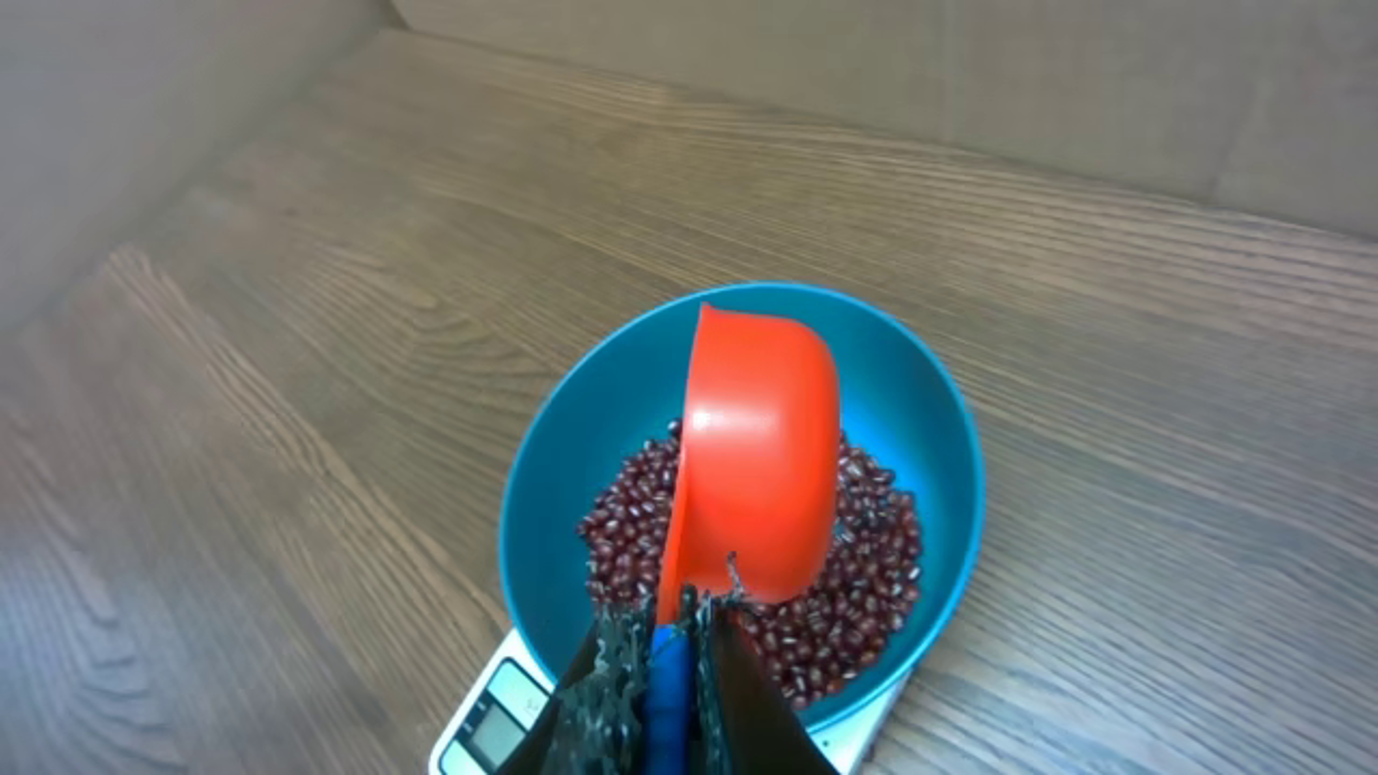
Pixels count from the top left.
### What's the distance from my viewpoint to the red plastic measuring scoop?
5.0 in

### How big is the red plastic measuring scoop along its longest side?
2.0 in

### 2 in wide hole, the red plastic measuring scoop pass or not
Yes

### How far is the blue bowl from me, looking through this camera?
11.8 in

